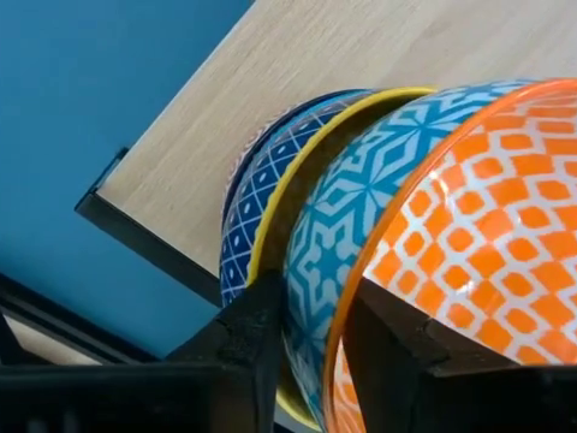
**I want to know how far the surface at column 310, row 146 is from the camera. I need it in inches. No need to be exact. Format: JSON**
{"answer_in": 4}

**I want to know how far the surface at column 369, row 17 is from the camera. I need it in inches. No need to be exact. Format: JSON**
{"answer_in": 8}

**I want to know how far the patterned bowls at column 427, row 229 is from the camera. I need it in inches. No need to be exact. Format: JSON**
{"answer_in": 6}

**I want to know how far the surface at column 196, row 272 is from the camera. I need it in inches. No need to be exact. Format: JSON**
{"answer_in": 8}

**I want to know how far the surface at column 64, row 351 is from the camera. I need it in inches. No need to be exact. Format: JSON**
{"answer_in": 14}

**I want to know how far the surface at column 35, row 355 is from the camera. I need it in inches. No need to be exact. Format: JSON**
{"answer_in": 14}

